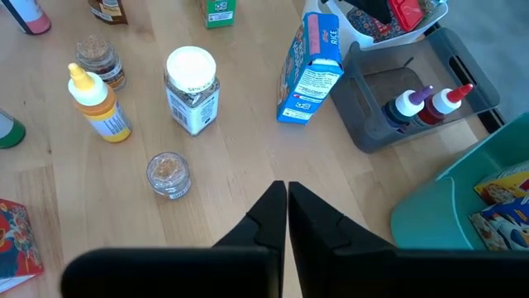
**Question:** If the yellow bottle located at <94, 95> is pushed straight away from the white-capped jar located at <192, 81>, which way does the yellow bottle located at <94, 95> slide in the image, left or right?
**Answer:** left

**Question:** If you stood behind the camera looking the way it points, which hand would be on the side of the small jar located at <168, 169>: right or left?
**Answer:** left

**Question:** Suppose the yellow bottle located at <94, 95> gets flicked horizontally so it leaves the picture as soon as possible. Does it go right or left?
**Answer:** left

